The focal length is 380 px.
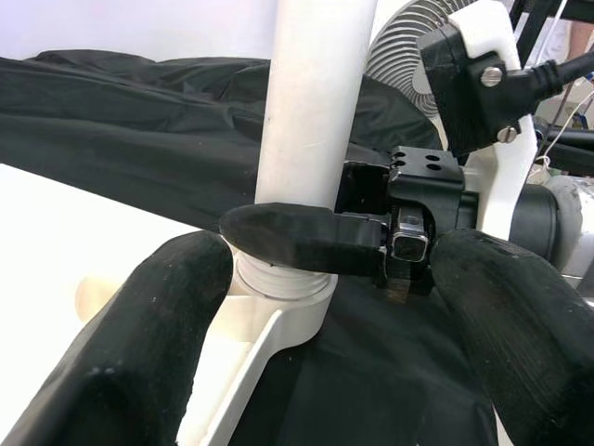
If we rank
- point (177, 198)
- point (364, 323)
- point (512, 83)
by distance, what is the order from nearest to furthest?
point (512, 83) < point (364, 323) < point (177, 198)

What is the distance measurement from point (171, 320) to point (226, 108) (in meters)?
0.501

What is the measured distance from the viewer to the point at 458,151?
14.1cm

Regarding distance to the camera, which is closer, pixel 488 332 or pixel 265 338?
pixel 488 332

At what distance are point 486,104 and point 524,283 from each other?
83 millimetres

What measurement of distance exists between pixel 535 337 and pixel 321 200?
0.112 meters

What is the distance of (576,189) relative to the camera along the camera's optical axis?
15.1cm

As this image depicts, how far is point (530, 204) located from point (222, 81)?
559mm

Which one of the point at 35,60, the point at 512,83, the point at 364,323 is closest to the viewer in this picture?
the point at 512,83

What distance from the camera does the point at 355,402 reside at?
0.606 ft

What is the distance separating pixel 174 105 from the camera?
0.495 m

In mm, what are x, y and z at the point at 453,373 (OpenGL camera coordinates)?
(85, -85, -210)

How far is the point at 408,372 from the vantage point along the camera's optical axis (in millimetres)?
205

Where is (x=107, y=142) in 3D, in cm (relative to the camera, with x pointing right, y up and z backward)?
(-19.7, 8.1, -37.9)

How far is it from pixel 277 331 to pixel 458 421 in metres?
0.101

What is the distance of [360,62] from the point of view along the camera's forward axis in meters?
0.149

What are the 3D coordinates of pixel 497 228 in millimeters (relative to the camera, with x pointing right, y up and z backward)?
(75, -2, -144)

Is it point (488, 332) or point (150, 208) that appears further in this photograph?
point (150, 208)

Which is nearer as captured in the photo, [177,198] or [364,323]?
[364,323]

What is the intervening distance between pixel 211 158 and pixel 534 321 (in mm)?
362

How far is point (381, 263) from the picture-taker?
0.147 metres

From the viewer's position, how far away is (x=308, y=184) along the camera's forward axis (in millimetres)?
160

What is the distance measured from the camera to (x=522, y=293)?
0.066m
